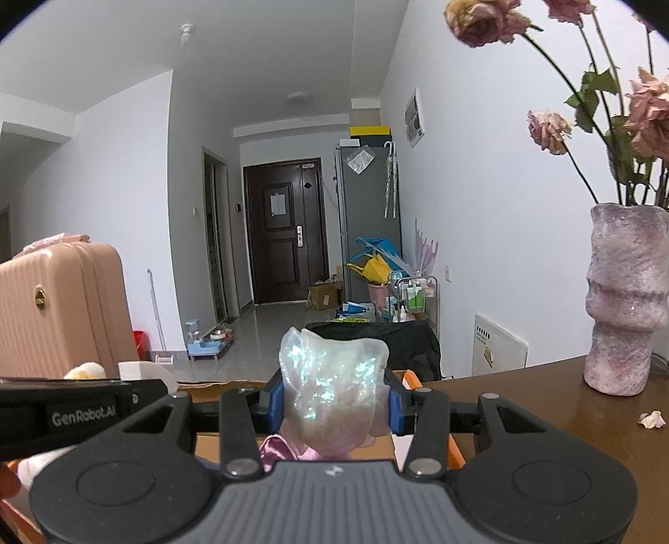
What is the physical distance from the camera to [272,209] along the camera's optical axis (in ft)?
14.552

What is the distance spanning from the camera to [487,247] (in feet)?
3.671

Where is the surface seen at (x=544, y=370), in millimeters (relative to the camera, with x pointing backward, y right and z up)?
(-379, 309, -102)

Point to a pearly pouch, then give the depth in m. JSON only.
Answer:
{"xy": [332, 389], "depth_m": 0.112}

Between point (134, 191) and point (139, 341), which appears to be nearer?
point (134, 191)

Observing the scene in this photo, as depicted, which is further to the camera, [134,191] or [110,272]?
[134,191]

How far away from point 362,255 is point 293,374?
2523mm

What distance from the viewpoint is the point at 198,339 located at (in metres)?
2.668

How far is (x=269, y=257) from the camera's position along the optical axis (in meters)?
4.579

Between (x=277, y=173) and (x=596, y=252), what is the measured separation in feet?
15.054

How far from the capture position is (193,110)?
2547 millimetres

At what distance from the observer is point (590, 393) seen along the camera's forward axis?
293 mm

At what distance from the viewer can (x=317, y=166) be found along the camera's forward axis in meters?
4.296

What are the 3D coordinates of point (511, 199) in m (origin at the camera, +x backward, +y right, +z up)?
(-0.884, 0.588, 0.343)

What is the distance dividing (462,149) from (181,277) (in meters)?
2.416

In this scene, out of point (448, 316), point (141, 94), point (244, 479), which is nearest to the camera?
point (244, 479)

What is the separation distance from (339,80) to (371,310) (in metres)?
2.509

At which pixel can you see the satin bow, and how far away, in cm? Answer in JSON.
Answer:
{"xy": [275, 450], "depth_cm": 16.4}

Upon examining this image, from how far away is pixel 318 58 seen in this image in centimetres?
229.4
